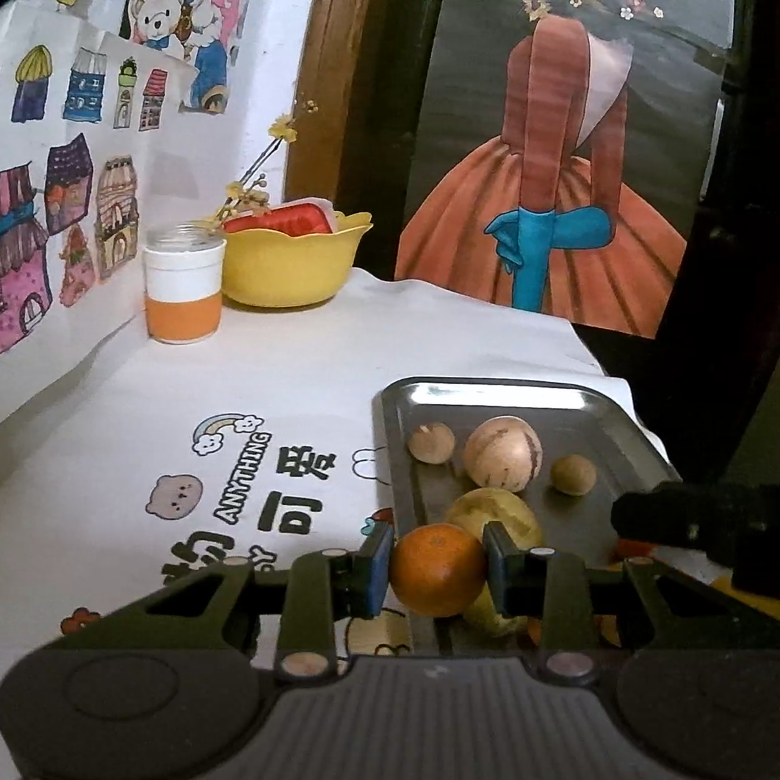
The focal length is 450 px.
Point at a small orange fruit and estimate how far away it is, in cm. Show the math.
Location: (438, 566)
Edges: (437, 523), (437, 617)
Size in pixels = 617 − 523 = 94 px
Physical size ≈ 3.0 cm
Distance = focal length × physical size / size in pixels = 450 × 3.0 / 94 = 14.4 cm
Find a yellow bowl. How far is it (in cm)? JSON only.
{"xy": [272, 268], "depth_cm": 41.7}
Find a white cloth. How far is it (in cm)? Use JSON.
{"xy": [68, 535], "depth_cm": 17.7}
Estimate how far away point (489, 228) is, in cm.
79.9
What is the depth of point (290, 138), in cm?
37.2
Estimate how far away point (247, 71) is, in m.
0.424
